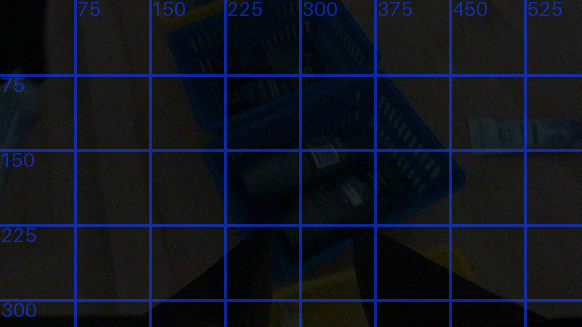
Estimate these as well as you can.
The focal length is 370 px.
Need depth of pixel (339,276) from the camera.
approx. 8.9 in
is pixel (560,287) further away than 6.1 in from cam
yes
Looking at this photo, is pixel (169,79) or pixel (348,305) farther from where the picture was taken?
pixel (169,79)
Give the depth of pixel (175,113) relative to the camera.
approx. 14.0 in
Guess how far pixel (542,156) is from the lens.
approx. 12.4 in
